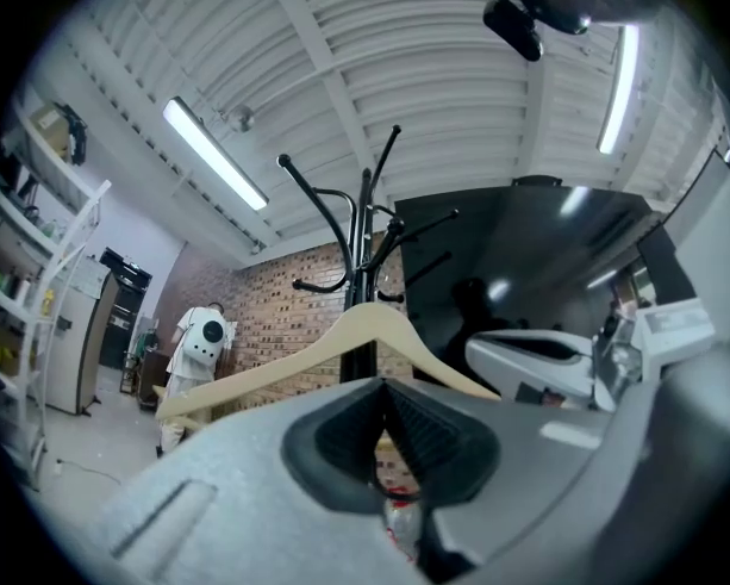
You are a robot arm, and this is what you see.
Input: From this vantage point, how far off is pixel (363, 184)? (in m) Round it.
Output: 0.40 metres
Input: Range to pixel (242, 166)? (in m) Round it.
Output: 1.32 metres
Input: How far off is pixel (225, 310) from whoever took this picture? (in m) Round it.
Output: 1.82 metres
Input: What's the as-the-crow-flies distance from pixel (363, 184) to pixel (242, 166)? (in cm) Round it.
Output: 176 centimetres
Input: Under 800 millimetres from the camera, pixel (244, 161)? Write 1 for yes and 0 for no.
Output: 0
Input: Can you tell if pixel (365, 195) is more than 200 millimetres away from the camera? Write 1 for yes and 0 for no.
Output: 1
